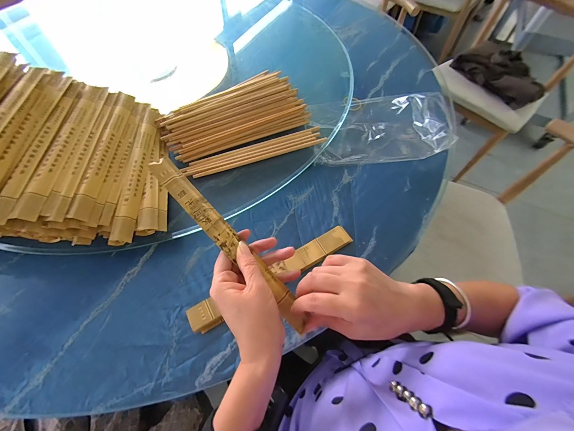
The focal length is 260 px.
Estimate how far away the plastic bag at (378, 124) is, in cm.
53.9
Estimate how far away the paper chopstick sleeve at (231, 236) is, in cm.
30.4
